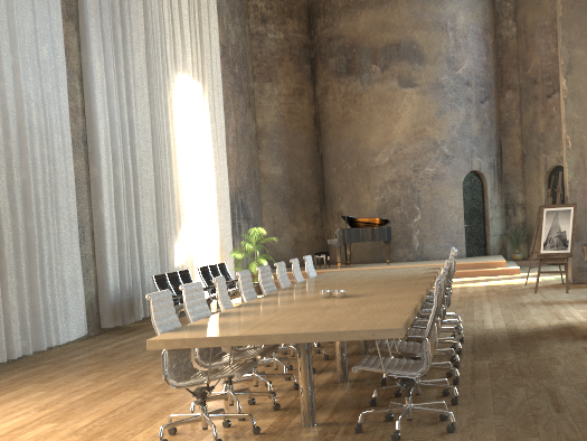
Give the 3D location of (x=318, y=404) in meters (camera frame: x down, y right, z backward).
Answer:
(1.45, 0.19, -7.69)

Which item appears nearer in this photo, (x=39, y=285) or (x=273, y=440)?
(x=273, y=440)

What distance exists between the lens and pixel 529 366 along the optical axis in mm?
8828

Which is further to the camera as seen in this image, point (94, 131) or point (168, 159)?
point (168, 159)

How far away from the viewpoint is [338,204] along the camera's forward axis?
26594 millimetres

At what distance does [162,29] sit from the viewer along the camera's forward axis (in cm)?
1817

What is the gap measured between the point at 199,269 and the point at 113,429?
31.3 feet

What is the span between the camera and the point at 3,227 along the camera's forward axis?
11.6 metres

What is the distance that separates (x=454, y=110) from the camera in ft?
83.7

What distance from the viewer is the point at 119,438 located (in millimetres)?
6959

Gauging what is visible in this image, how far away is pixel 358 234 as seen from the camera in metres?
24.1

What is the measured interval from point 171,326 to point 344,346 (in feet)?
7.62

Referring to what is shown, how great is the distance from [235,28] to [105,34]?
378 inches

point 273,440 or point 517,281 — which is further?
point 517,281

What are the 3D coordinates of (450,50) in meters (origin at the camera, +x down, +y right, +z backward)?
(-4.36, 4.06, -25.50)

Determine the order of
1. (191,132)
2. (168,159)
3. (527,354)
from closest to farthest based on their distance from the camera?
(527,354)
(168,159)
(191,132)

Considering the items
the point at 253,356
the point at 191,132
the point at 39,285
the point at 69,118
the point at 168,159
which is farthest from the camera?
the point at 191,132

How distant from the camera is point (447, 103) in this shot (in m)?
25.4

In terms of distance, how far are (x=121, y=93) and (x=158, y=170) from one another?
1892 mm

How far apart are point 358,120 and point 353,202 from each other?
7.00 feet

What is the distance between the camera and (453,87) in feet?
83.7

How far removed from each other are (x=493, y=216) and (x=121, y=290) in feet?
44.4

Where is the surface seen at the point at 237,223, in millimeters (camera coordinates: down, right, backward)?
(82, -1307, -23589)
